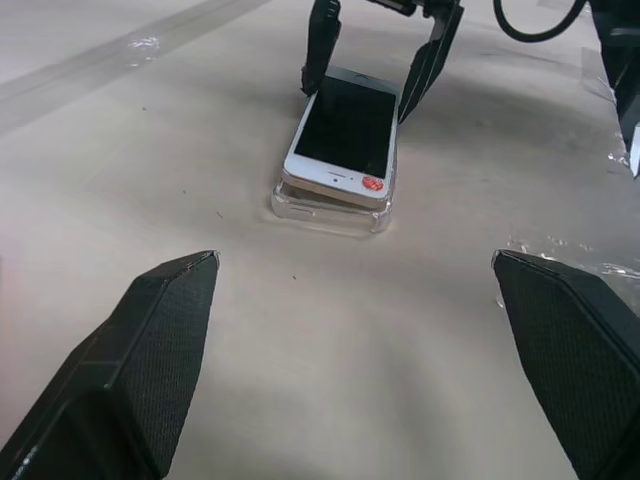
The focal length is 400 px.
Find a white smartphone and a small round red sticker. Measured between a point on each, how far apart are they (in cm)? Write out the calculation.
White smartphone: pixel (341, 157), depth: about 20.4 cm
Small round red sticker: pixel (372, 184), depth: about 19.1 cm
Gap in the image plane: about 2.1 cm
Depth gap = 20.4 - 19.1 = 1.3 cm
Straight-line distance = sqrt(gap in the image plane^2 + depth gap^2) = sqrt(2.1^2 + 1.3^2) = 2.5 cm
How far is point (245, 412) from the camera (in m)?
0.118
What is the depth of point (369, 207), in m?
0.189
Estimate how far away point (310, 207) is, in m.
0.192
